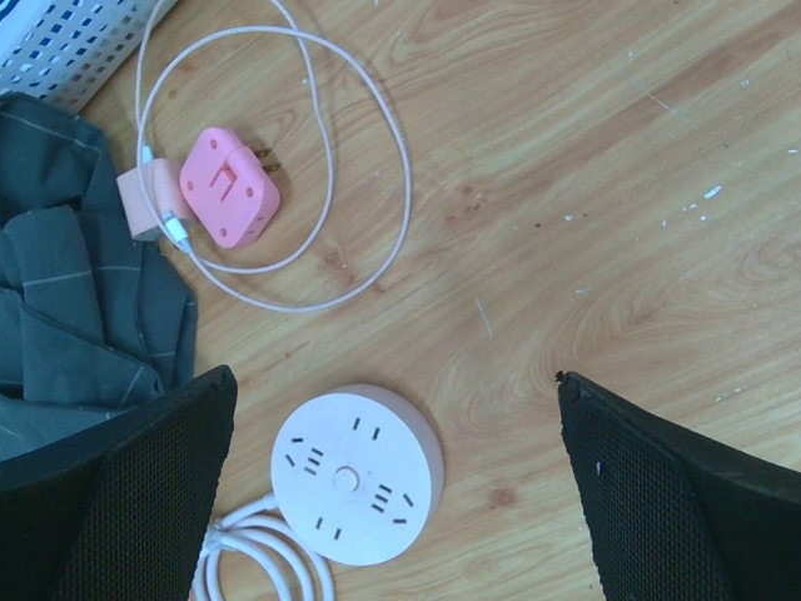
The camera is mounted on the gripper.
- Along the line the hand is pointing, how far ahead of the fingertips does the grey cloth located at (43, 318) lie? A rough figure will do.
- 11 cm
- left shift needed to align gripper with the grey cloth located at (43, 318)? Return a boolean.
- true
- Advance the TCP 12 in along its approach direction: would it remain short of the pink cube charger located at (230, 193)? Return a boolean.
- false
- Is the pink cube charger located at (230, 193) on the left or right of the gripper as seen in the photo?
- left
